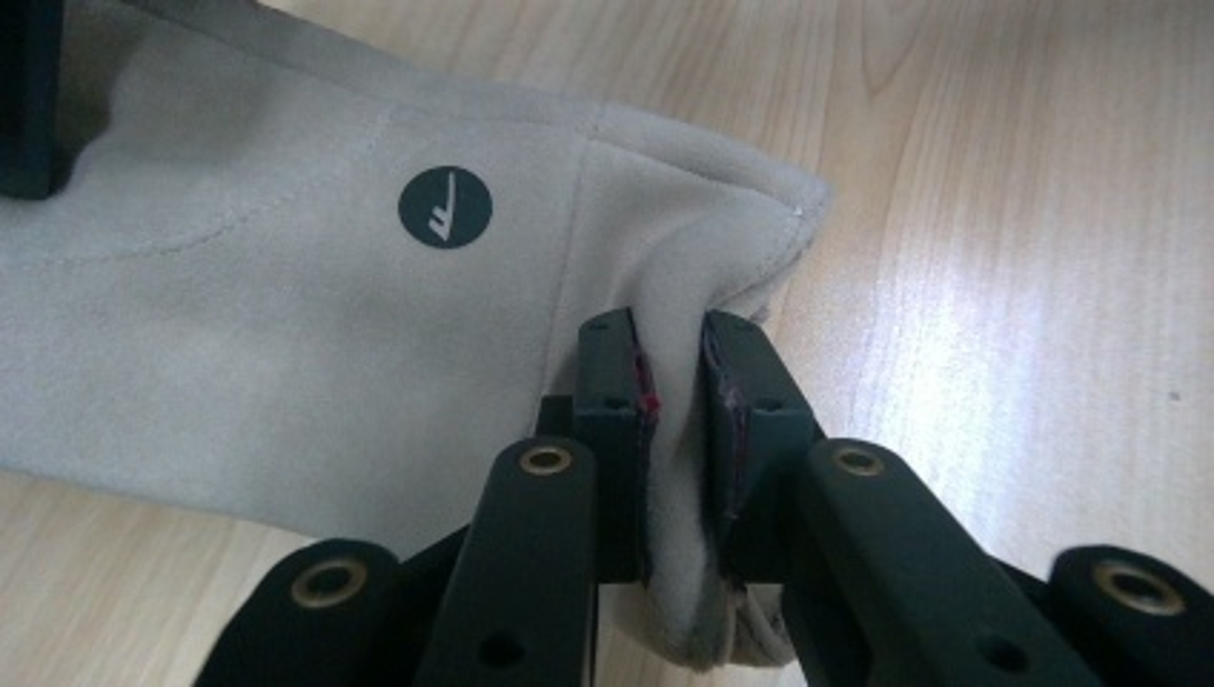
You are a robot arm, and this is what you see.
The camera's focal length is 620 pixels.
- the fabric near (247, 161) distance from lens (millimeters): 143
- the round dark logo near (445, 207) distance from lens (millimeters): 134
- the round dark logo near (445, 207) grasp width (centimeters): 2
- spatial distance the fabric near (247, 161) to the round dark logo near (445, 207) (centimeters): 5
